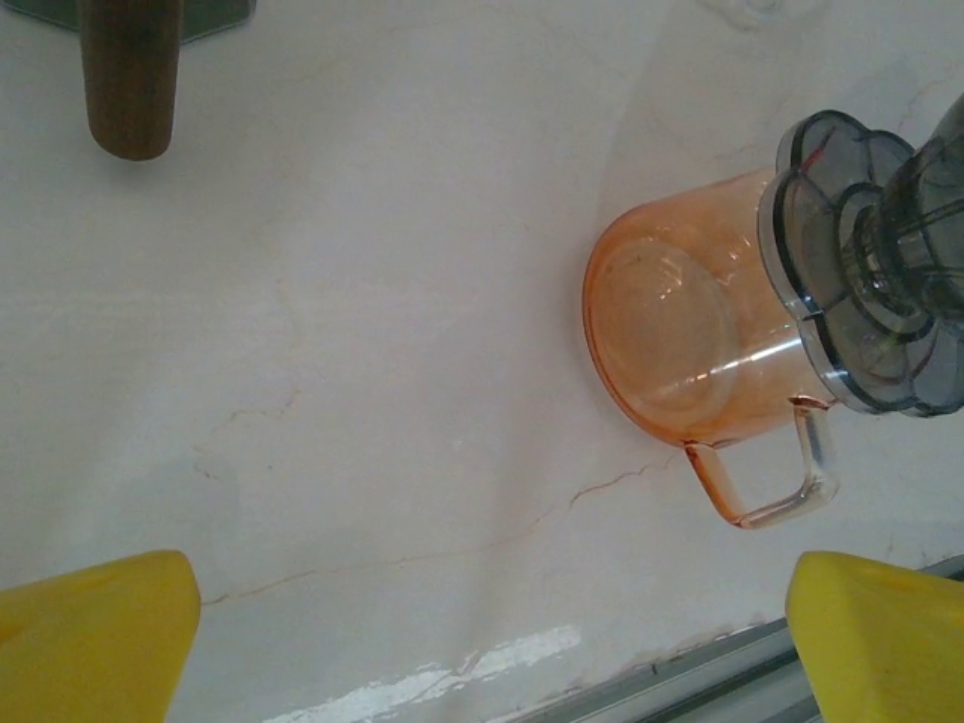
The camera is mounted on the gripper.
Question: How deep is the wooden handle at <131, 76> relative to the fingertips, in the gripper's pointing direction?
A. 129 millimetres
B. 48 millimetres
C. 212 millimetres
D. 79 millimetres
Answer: D

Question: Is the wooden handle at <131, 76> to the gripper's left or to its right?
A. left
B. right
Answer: A

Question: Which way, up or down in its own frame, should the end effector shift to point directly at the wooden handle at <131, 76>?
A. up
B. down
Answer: A

